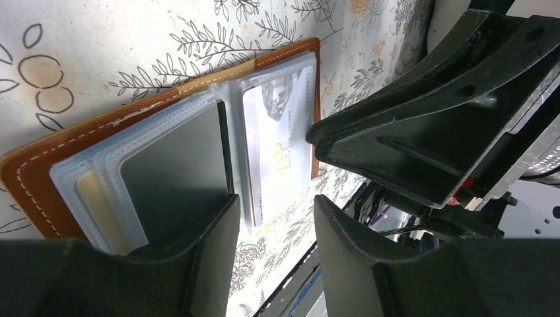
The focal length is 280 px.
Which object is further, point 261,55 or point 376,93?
point 376,93

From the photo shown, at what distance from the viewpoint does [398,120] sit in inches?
5.69

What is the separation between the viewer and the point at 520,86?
0.132m

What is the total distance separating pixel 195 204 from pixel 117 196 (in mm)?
37

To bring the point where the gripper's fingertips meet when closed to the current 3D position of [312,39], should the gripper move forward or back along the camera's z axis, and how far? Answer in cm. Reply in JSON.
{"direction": "forward", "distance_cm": 2.0}

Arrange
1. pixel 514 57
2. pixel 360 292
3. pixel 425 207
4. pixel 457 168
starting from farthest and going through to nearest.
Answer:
1. pixel 425 207
2. pixel 457 168
3. pixel 514 57
4. pixel 360 292

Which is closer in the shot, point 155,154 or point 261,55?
point 155,154

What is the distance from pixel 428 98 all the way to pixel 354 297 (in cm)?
11.4

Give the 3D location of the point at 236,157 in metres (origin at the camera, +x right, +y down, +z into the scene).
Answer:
(-0.022, -0.002, 0.137)

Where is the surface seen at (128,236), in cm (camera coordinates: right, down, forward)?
(-5.5, 2.7, 10.2)

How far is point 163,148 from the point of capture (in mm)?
101

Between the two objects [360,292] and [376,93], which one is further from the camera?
[376,93]

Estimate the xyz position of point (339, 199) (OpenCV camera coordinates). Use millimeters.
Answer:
(64, 42, 317)

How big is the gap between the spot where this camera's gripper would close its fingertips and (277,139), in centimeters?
3.1

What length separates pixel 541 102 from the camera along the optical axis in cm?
13.1

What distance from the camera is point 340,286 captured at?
8.2 cm

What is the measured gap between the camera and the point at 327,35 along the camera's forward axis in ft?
0.598

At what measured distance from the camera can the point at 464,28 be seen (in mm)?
160

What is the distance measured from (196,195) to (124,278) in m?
0.080

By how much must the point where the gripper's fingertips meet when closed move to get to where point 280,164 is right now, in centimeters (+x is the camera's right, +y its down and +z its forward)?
(0.2, -1.7, 1.5)

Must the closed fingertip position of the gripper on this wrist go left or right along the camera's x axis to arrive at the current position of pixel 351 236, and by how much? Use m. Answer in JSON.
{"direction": "right", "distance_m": 0.024}

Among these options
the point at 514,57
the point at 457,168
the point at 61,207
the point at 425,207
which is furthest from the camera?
the point at 425,207

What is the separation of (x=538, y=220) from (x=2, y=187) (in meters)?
0.456

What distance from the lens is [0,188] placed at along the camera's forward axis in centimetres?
7.8

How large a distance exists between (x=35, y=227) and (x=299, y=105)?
0.122 metres

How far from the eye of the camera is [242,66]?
0.432ft

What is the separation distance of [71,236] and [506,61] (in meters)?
0.190
